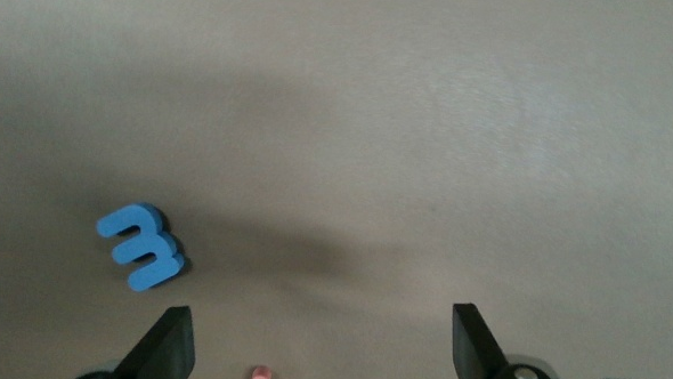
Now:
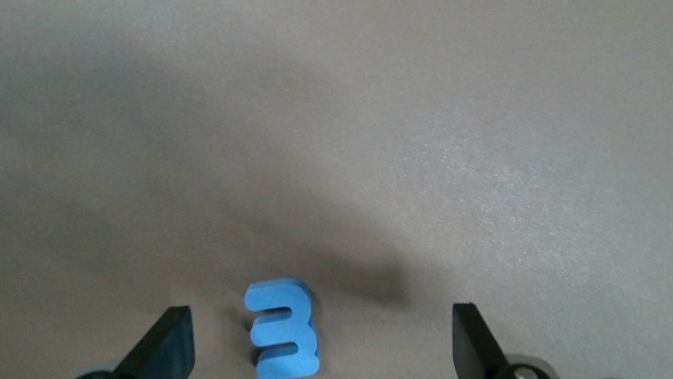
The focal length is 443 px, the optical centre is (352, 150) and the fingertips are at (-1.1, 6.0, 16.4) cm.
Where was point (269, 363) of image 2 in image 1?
[136, 274]
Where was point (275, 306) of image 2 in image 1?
[124, 227]
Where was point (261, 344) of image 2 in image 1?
[124, 261]
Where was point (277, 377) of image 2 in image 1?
[146, 283]
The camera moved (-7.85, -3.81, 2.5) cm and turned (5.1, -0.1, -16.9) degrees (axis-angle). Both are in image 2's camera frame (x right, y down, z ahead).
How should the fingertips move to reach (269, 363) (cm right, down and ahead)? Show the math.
In image 1: (136, 274)
Lens distortion: small
With the camera's turn undone = (136, 274) rotated by (-5.1, 0.1, 16.9) degrees = (99, 246)
Disparity in x = 99 − 269 = -170 px
Pixels from centre = 99 − 352 = -253 px
Depth = (focal length × move right − pixels from centre × move ahead) ÷ disparity = (443 × (-7.85) − (-253) × 2.5) ÷ (-170) = (-3477.55 − (-632.5)) ÷ (-170) = -2845.05 ÷ (-170) = 16.7 cm
Right of the camera = (x − centre x) × depth ÷ focal length = (269 − 352) × 16.7 ÷ 443 = -3.1 cm
Down from the camera = (y − centre y) × depth ÷ focal length = (363 − 150) × 16.7 ÷ 443 = 8.0 cm
Offset = (right, down, depth) − fingertips = (-3.1, 8.0, 16.7) − (-1.1, 6.0, 16.4) = (-2.0, 2.0, 0.3) cm
Between the fingers? no
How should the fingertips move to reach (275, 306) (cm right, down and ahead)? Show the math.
In image 1: (124, 227)
Lens distortion: small
With the camera's turn undone = (124, 227) rotated by (-5.1, 0.1, 16.9) degrees = (104, 197)
Disparity in x = 104 − 275 = -171 px
Pixels from centre = 104 − 352 = -248 px
Depth = (focal length × move right − pixels from centre × move ahead) ÷ disparity = (443 × (-7.85) − (-248) × 2.5) ÷ (-171) = (-3477.55 − (-620)) ÷ (-171) = -2857.55 ÷ (-171) = 16.7 cm
Right of the camera = (x − centre x) × depth ÷ focal length = (275 − 352) × 16.7 ÷ 443 = -2.9 cm
Down from the camera = (y − centre y) × depth ÷ focal length = (306 − 150) × 16.7 ÷ 443 = 5.9 cm
Offset = (right, down, depth) − fingertips = (-2.9, 5.9, 16.7) − (-1.1, 6.0, 16.4) = (-1.8, -0.1, 0.3) cm
Between the fingers? yes
